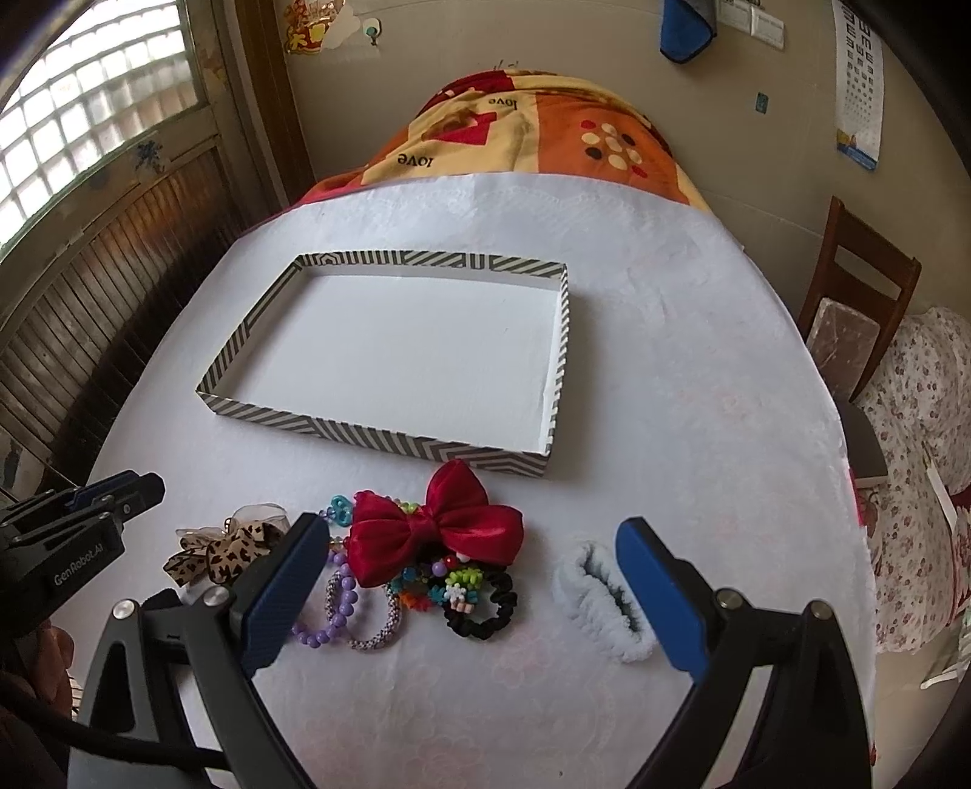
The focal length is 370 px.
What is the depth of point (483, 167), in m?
0.431
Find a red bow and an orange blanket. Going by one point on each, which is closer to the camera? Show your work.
Red bow: at (456, 516), depth ≈ 22.6 cm
Orange blanket: at (490, 121), depth ≈ 49.3 cm
Comparison: 22.6 < 49.3
Answer: red bow
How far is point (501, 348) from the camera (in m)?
0.336
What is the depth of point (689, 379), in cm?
30.7
